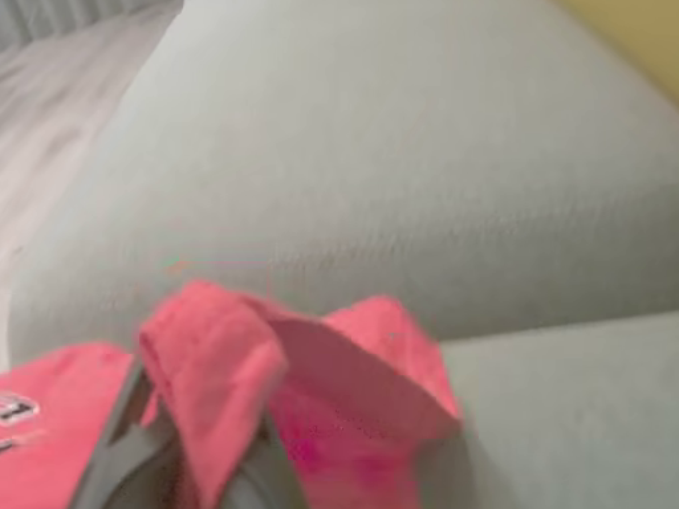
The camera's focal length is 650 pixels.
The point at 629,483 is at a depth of 23 cm.
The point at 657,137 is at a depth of 50 cm.
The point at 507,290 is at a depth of 46 cm.
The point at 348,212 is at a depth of 48 cm.
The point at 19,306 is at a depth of 51 cm.
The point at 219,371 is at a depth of 9 cm.
